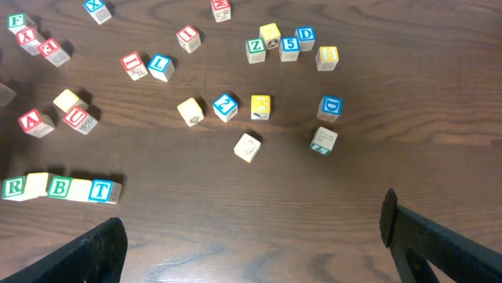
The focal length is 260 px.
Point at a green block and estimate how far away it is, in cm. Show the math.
Pixel: (58, 191)
Endpoints: (56, 197), (62, 177)
Span in the image = √((62 - 56)² + (197 - 177)²) = 21 px
True span ≈ 2.9 cm
Depth = focal length · true span / span in the image = 260 · 2.9 / 21 = 35.9 cm
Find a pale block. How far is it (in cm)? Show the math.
Pixel: (246, 148)
Endpoints: (241, 157), (253, 137)
Span in the image = √((253 - 241)² + (157 - 137)²) = 23 px
True span ≈ 3.6 cm
Depth = focal length · true span / span in the image = 260 · 3.6 / 23 = 40.7 cm
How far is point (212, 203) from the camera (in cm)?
39.1
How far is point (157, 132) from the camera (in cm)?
42.5
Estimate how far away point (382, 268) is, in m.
0.365
